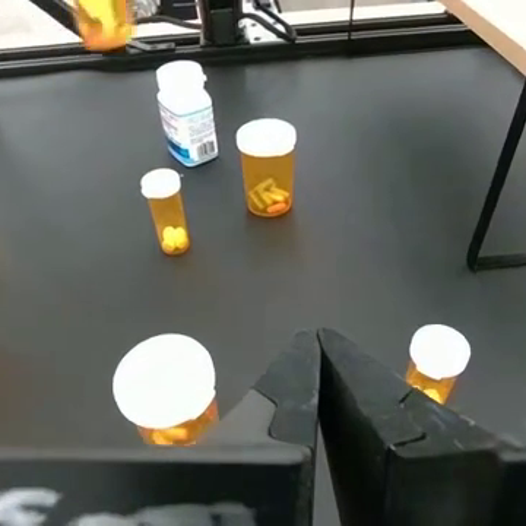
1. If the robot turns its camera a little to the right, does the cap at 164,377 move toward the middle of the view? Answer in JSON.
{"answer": "no"}
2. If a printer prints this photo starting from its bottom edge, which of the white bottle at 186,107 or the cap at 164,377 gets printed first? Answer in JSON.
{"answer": "the cap"}
